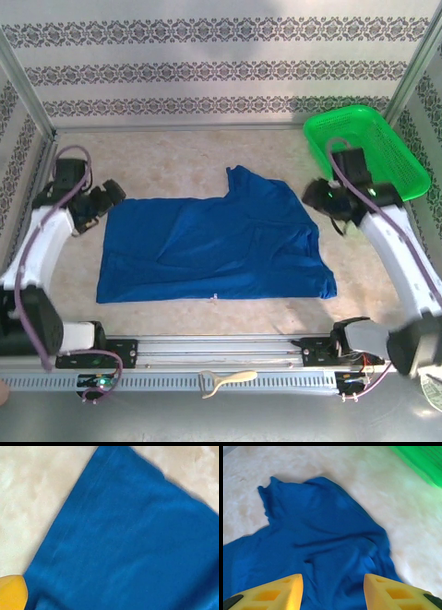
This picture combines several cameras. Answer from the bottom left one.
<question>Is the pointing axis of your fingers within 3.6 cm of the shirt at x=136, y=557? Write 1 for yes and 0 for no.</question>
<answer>0</answer>
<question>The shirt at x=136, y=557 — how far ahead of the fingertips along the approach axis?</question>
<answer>12.8 cm.</answer>
